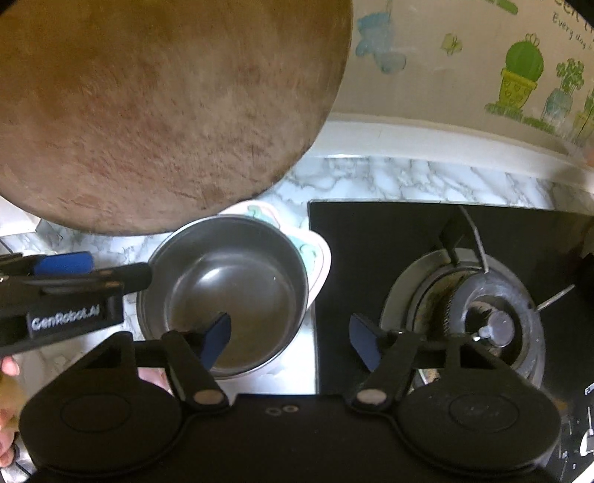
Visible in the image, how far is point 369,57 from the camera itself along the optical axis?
9.83 inches

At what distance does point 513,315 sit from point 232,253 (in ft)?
0.844

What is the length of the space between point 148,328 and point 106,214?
0.166 m

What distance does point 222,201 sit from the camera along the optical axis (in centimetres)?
27.3

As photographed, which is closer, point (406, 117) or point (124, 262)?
point (124, 262)

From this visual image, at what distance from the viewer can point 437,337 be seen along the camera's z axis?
200 mm

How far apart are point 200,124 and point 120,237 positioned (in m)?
0.205

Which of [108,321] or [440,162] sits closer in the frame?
[108,321]

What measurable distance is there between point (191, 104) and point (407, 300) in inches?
9.79

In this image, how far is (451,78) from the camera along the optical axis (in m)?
0.257

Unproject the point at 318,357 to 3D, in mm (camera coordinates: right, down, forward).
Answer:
(24, 90, 226)

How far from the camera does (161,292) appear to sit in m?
0.187

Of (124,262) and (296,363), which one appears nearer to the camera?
(296,363)

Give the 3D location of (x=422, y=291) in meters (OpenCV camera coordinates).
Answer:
(0.124, 0.037, 0.241)

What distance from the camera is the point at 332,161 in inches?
14.19

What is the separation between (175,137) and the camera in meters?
0.195

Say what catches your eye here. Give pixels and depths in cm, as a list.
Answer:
- black gas stove (390, 238): 28.6 cm
- white patterned dish (314, 260): 18.3 cm

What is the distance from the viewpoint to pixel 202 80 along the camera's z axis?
0.157m
